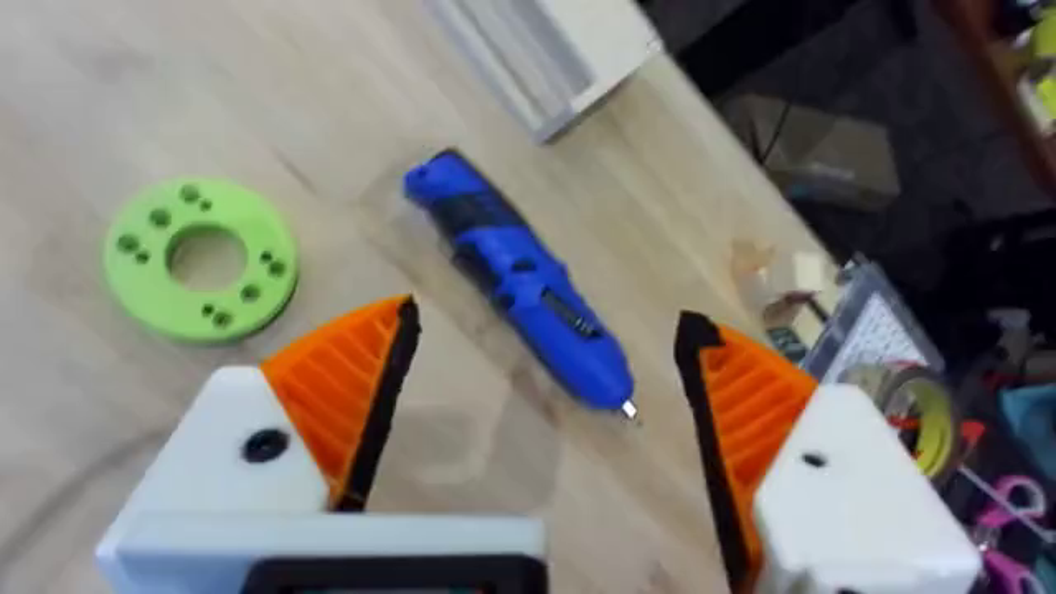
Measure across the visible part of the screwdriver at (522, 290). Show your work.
Physical size ≈ 5.0 cm
Edges: (500, 311), (559, 259)
Size in pixels = √((559 - 500)² + (311 - 259)²) = 79 px
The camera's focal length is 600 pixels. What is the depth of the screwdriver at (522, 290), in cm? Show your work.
Depth = focal length · physical size / size in pixels = 600 · 5.0 / 79 = 38.0 cm
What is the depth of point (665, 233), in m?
0.49
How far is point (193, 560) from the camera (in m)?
0.12
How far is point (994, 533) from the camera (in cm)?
50.4
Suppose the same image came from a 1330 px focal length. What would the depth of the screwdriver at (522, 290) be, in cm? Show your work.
Depth = focal length · physical size / size in pixels = 1330 · 5.0 / 79 = 84.2 cm
